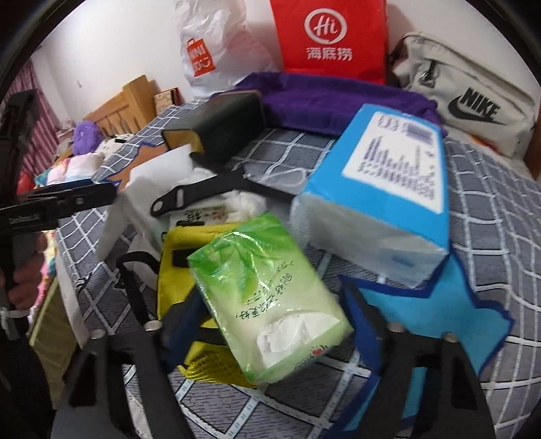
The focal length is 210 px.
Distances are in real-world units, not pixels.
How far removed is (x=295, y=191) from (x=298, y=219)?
70mm

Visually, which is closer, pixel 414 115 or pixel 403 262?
pixel 403 262

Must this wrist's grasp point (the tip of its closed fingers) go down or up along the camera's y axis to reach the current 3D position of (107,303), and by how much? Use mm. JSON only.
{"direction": "down", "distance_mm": 34}

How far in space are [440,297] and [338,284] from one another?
80 mm

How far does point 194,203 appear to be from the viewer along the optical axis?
0.162 m

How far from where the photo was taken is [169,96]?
666mm

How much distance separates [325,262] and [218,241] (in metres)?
0.077

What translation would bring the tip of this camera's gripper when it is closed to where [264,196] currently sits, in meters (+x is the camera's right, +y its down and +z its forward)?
(-0.010, -0.065, 0.048)

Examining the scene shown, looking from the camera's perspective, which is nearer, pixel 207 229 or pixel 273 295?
pixel 273 295

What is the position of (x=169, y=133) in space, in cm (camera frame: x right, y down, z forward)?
(-12.4, -11.4, 20.5)

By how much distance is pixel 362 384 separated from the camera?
0.294 feet

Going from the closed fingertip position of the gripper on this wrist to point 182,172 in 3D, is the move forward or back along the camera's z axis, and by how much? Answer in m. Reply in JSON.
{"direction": "forward", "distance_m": 0.052}

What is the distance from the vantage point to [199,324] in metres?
0.089

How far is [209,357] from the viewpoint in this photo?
90mm

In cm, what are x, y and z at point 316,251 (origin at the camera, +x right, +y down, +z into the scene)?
(3.0, 1.6, 14.9)

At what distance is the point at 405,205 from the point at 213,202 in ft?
0.445

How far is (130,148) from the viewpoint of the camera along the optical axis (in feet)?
1.123

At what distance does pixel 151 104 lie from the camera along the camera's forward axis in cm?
71.7

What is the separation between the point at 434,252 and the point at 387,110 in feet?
0.508

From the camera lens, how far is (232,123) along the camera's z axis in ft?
0.711

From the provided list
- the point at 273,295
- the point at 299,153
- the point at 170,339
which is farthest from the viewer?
the point at 299,153

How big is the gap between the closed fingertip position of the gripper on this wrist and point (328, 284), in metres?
0.034

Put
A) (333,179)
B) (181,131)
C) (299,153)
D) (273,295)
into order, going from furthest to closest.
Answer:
(299,153) > (181,131) > (333,179) > (273,295)

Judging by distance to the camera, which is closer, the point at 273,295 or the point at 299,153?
the point at 273,295

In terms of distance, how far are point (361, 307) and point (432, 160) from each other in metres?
0.116

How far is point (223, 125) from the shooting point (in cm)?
20.6

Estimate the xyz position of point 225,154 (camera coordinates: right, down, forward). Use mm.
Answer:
(-58, -89, 229)
